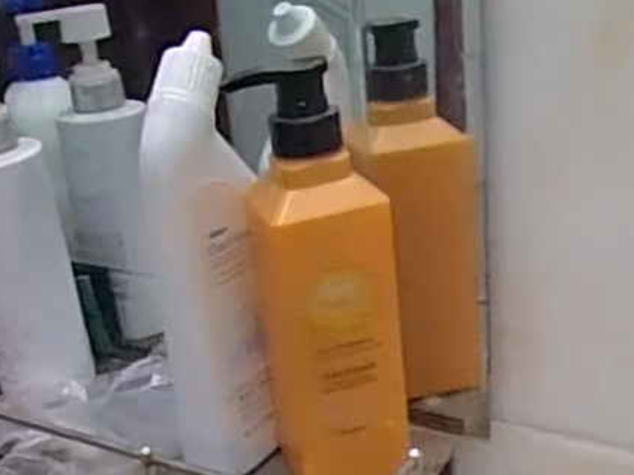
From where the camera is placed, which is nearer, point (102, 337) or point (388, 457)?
point (388, 457)

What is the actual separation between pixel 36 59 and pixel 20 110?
0.054 m

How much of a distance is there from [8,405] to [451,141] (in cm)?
32.2

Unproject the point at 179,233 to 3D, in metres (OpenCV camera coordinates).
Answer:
(-0.069, -0.002, 0.446)

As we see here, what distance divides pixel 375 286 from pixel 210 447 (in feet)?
0.448

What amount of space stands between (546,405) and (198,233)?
8.60 inches

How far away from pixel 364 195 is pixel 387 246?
2.9cm

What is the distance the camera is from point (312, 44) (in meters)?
0.527

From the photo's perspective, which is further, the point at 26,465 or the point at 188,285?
the point at 26,465

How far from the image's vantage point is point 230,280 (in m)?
0.471

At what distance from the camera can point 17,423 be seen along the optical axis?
54.5 cm

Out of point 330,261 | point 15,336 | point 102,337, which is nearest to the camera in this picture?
point 330,261

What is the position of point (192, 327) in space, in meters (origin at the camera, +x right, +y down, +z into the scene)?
(-0.066, 0.047, 0.472)

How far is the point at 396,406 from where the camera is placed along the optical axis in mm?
470

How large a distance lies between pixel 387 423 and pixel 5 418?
0.792ft

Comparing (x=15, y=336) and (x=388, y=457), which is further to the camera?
(x=15, y=336)

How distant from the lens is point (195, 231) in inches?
17.68

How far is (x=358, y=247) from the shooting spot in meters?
0.432

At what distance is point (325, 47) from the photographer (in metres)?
0.534

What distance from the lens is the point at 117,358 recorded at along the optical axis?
653 millimetres

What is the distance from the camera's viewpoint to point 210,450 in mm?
494

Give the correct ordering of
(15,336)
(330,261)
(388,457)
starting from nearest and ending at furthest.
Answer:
(330,261) → (388,457) → (15,336)

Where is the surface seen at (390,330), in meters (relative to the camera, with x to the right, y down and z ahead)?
(0.037, 0.047, 0.455)
